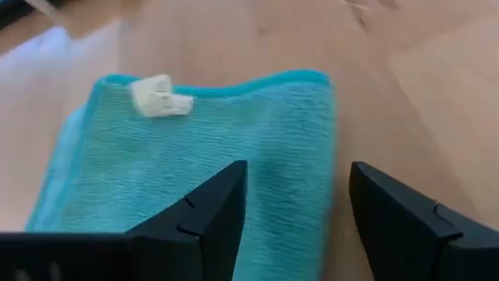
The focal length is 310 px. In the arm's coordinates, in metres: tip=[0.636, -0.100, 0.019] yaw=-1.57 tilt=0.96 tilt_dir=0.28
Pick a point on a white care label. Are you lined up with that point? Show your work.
White care label: pixel (157, 103)
Where the gripper would land if lowered straight down: (303, 179)
Gap right in the image ≈ -0.066 m
Gap up in the image ≈ 0.043 m
Image right, in the arm's axes = (cos(yaw), sin(yaw)) = (cos(-1.57), sin(-1.57)) = (0.001, -1.000)
Image up, in the arm's axes = (-sin(yaw), cos(yaw)) = (1.000, 0.001)
Move = gap right × image right + gap up × image up = -0.066 × (0.001, -1.000) + 0.043 × (1.000, 0.001) = (0.043, 0.066) m
Goal = tip + move = (0.636, -0.100) + (0.043, 0.066) = (0.679, -0.034) m
Length of the move = √(0.043² + 0.066²) = 0.079 m
Lined up (within 0.02 m)? 0.079 ≥ 0.02, so no
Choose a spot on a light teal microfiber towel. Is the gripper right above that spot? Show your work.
Light teal microfiber towel: pixel (131, 160)
Where the gripper would land if lowered straight down: (303, 179)
Gap right in the image ≈ -0.082 m
Gap up in the image ≈ 0.020 m
Image right, in the arm's axes = (cos(yaw), sin(yaw)) = (cos(-1.57), sin(-1.57)) = (0.001, -1.000)
Image up, in the arm's axes = (-sin(yaw), cos(yaw)) = (1.000, 0.001)
Move = gap right × image right + gap up × image up = -0.082 × (0.001, -1.000) + 0.020 × (1.000, 0.001) = (0.020, 0.082) m
Goal = tip + move = (0.636, -0.100) + (0.020, 0.082) = (0.656, -0.018) m
Length of the move = √(0.020² + 0.082²) = 0.084 m
Lined up (within 0.02 m)? 0.084 ≥ 0.02, so no
